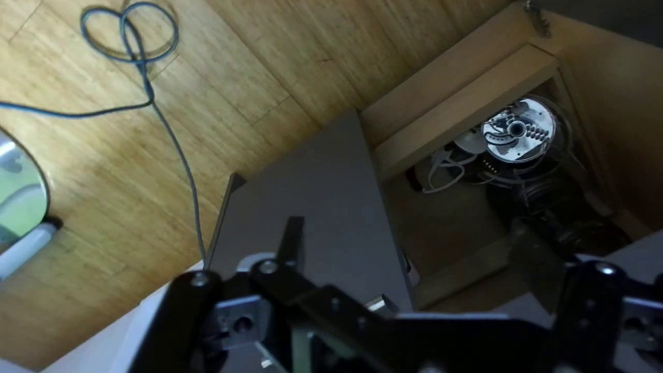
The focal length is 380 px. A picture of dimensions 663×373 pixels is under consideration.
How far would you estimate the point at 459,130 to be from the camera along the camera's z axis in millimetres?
803

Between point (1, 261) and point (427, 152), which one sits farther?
point (1, 261)

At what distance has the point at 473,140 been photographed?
0.837 metres

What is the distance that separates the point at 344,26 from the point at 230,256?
568 millimetres

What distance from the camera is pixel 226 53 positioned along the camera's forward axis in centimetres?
89.1

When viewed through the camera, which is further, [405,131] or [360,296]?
[405,131]

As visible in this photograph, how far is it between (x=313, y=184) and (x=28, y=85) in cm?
73.7

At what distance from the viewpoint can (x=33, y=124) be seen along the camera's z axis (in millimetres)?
954

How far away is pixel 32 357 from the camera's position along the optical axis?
4.825ft

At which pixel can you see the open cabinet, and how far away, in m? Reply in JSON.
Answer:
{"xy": [445, 228], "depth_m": 1.001}

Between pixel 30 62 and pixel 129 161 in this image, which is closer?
pixel 30 62

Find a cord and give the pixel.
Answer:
(176, 140)

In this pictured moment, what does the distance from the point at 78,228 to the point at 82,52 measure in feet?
1.795

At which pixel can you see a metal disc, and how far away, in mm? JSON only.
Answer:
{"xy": [518, 130], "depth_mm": 828}

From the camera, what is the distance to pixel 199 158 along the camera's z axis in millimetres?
1043

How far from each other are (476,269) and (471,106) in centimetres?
43.1

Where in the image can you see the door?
(621, 18)

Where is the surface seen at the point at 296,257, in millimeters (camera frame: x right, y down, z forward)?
(-13, 23, 127)

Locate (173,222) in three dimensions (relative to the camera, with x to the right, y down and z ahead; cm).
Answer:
(-49.1, 10.6, 115.7)

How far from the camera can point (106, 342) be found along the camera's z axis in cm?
129.6

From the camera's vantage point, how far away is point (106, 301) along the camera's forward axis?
1326 millimetres
